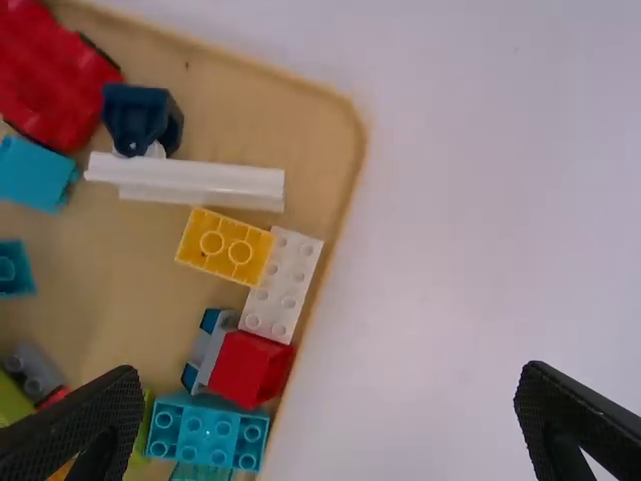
Q1. What distance separates the spot at 260,218 from the camera?
A1. around 24.0 centimeters

Q2. Tell me how far into the scene the spot at 40,239 sits, measured from the camera.
A2. around 23.3 centimeters

Q3. Quick one: depth of the wooden tray at pixel 311,140?
A3. around 24.2 centimeters

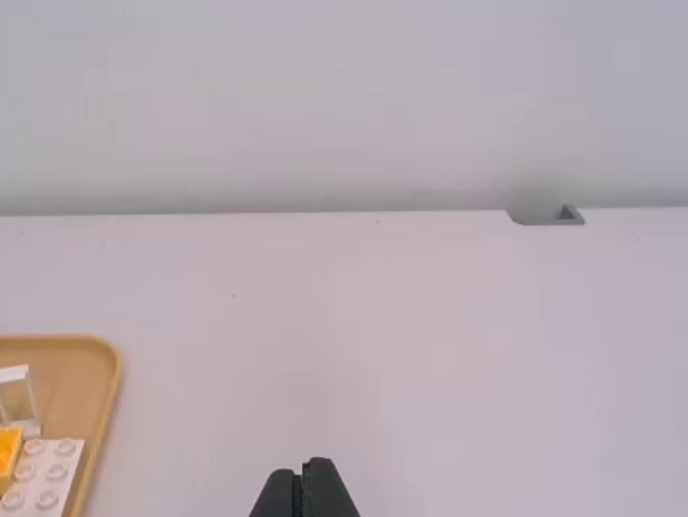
Q4. What distance separates the spot at 310,26 from the camera?
A4. around 50.8 centimeters

Q5. Tell me how far into the scene the white studded block at pixel 36,494 sits, measured from the camera.
A5. around 28.3 centimeters

Q6. Quick one: depth of the spot at 377,73?
A6. around 53.5 centimeters

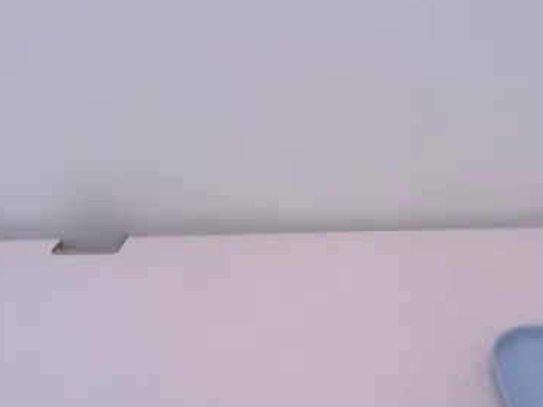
Q7. What distance separates the spot at 230,215 from the camera?
A7. around 60.9 centimeters

Q8. Tell me how far into the scene the spot at 488,146 sits, measured from the camera.
A8. around 54.9 centimeters

Q9. Quick one: depth of the spot at 479,371?
A9. around 37.9 centimeters

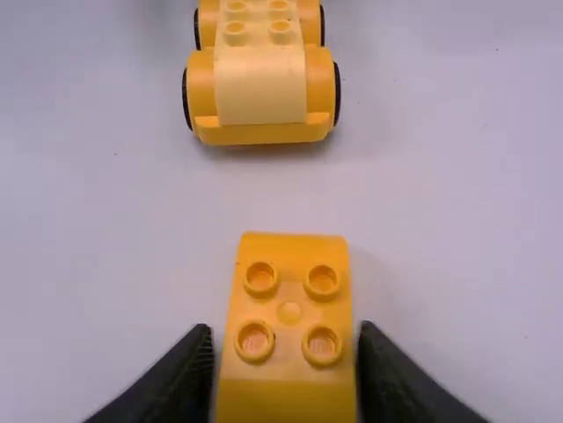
Q10. What distance separates the orange block at pixel 290,314 from the camera?
A10. around 8.9 centimeters

Q11. Tell me how far into the scene the spot at 147,174 sits, measured from the camera.
A11. around 14.2 centimeters

Q12. Quick one: depth of the spot at 260,114?
A12. around 12.6 centimeters

